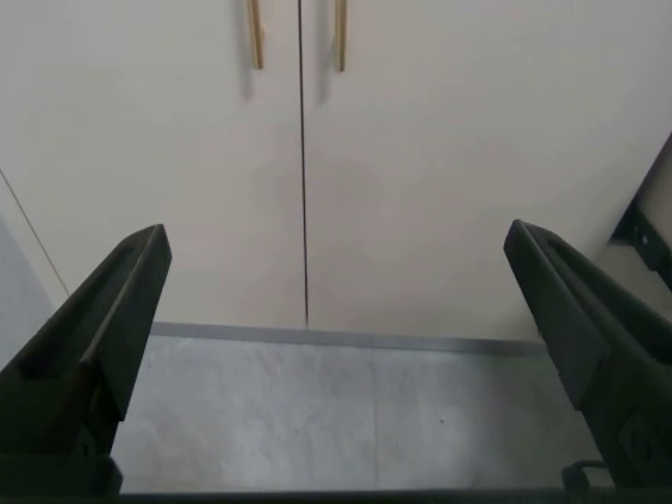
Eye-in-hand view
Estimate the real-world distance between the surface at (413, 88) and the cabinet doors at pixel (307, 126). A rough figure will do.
approximately 124 mm
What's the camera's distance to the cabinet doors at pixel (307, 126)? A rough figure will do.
approximately 522 mm
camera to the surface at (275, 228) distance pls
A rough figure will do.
approximately 623 mm
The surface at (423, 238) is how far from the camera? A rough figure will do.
approximately 633 mm
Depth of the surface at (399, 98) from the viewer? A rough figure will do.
approximately 500 mm
